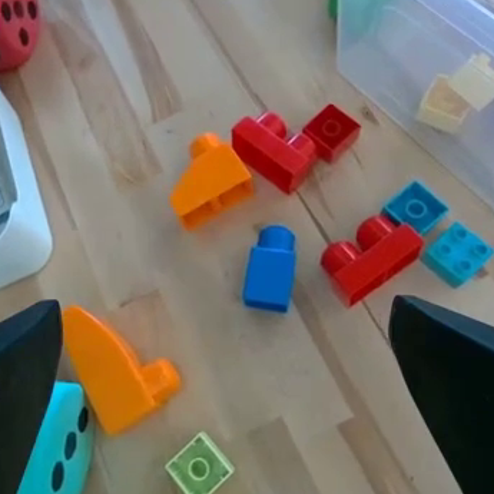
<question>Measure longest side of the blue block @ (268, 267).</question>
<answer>Roughly 6.2 centimeters</answer>
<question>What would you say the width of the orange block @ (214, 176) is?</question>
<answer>Roughly 6.1 centimeters</answer>
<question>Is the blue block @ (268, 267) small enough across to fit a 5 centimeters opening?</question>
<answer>Yes</answer>
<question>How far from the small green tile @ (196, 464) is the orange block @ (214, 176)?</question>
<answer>Roughly 20.2 centimeters</answer>
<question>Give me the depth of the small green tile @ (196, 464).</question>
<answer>Roughly 30.5 centimeters</answer>
